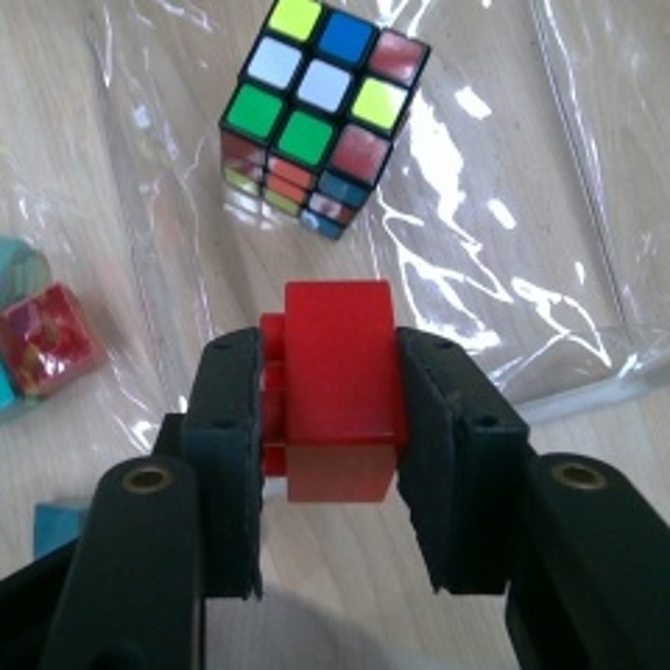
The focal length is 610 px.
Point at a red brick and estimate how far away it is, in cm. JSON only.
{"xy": [333, 392], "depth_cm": 9.9}
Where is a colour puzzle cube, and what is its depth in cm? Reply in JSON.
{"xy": [325, 110], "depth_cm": 20.0}
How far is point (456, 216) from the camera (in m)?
0.258
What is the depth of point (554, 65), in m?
0.269
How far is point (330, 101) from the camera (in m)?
0.200
